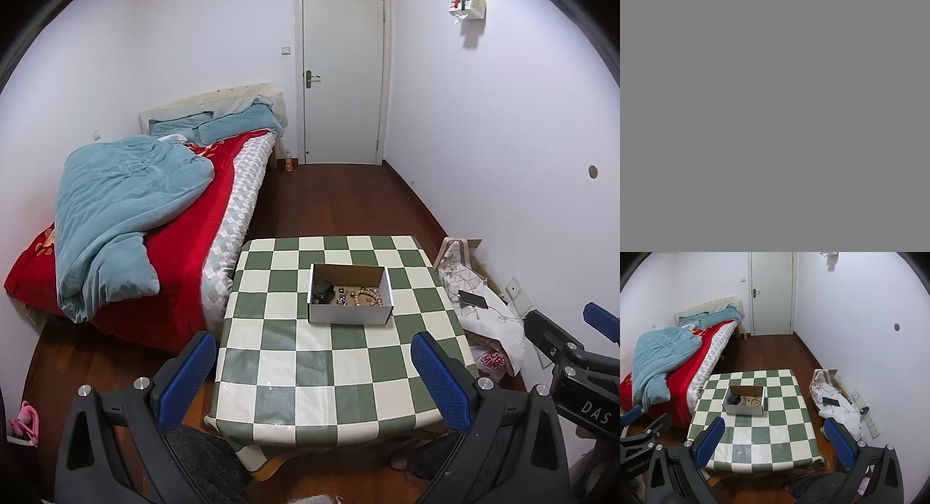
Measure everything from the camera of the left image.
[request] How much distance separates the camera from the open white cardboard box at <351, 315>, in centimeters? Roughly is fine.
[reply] 49
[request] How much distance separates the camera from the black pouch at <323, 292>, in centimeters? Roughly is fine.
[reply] 52
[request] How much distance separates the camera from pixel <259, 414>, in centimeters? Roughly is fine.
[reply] 36
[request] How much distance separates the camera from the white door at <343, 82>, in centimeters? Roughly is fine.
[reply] 181
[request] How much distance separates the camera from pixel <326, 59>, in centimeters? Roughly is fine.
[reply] 163
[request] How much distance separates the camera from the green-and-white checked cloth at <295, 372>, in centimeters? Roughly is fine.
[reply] 43
